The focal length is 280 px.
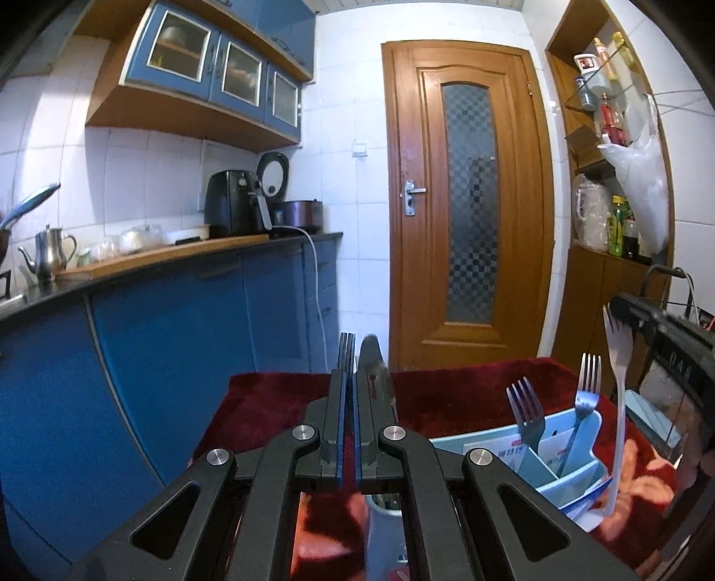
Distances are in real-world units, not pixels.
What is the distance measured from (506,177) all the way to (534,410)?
132.2 cm

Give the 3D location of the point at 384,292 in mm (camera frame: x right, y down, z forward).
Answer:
(173, -69, 1461)

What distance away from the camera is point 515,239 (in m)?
1.159

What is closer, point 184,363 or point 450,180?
point 184,363

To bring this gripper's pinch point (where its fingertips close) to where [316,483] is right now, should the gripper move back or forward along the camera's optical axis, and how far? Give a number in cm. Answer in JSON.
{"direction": "back", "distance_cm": 6.5}

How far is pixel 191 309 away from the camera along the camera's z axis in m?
0.570

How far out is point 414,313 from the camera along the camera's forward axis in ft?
4.631

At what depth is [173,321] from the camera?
1.696ft

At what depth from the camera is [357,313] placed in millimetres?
1539

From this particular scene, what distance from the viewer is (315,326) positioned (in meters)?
1.267

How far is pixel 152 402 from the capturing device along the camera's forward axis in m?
0.453

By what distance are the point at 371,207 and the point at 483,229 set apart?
1.903 ft

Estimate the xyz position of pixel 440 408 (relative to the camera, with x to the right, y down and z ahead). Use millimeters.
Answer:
(118, 136, 336)

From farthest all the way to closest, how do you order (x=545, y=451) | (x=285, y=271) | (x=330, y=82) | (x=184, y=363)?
(x=330, y=82) > (x=285, y=271) > (x=184, y=363) > (x=545, y=451)

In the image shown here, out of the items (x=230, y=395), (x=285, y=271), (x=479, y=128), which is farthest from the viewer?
(x=479, y=128)

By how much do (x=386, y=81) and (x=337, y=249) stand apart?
3.248 ft

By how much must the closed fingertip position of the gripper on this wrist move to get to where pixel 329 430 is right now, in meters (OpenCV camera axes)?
(-0.007, 0.004, -0.051)

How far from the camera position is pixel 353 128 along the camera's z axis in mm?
1243

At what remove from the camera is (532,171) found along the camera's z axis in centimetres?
102.7

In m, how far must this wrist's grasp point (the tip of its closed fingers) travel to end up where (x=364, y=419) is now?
0.047

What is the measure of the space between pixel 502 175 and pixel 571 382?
1.135 meters

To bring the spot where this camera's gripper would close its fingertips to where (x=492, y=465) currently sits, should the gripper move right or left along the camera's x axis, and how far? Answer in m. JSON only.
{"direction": "right", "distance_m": 0.039}

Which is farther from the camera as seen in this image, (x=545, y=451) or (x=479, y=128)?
(x=479, y=128)

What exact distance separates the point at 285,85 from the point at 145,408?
4.964 ft

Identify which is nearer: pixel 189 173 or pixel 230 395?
pixel 230 395

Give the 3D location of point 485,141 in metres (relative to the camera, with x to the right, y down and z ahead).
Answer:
(0.660, -0.813, 1.064)

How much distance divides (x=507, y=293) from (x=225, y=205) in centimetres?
135.2
